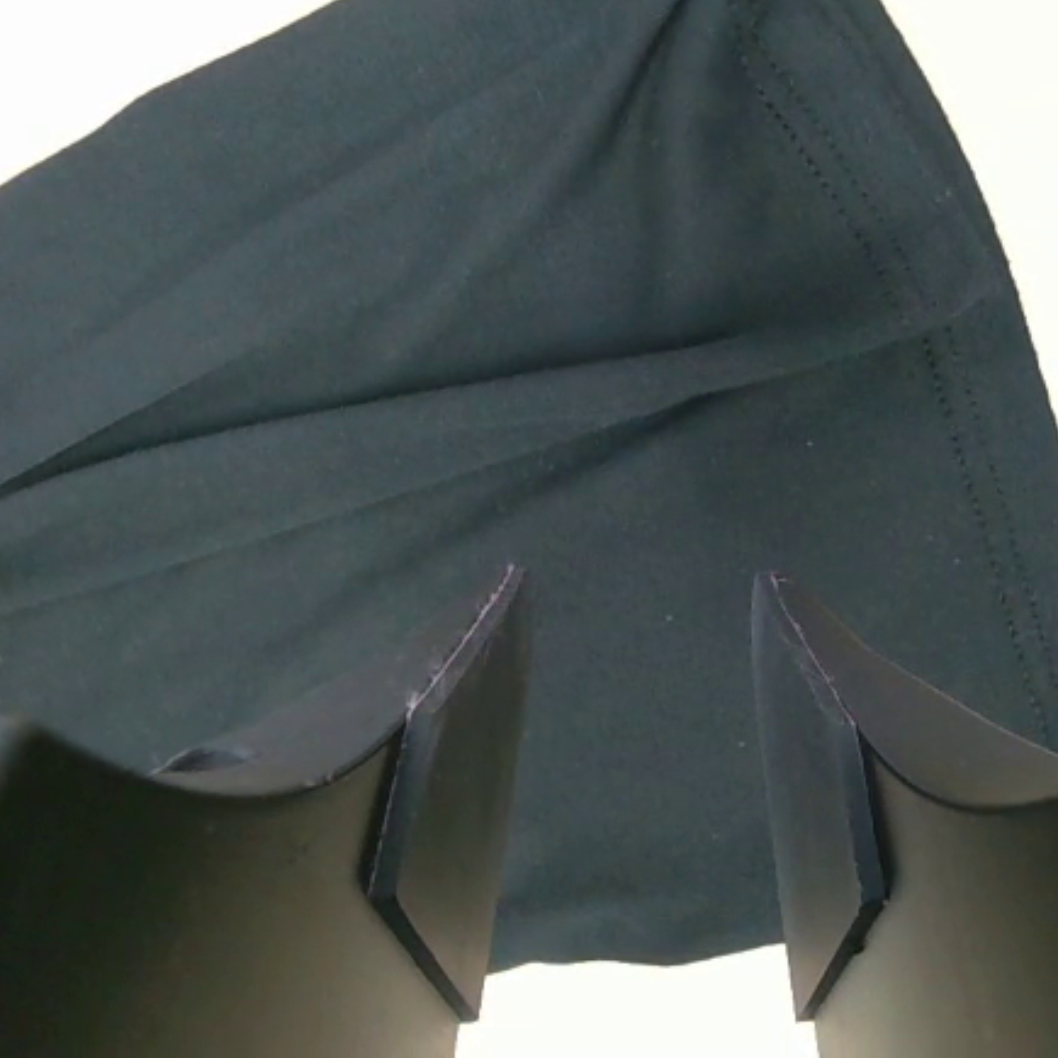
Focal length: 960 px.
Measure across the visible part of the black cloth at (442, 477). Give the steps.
Actual size ~ 26.9 cm
Endpoints: (223, 58), (694, 956)
Size in the image = sqrt((694 - 223)**2 + (956 - 58)**2) = 1014 px
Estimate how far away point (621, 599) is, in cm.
24.1
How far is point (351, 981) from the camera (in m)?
0.069
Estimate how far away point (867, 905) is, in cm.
7.0
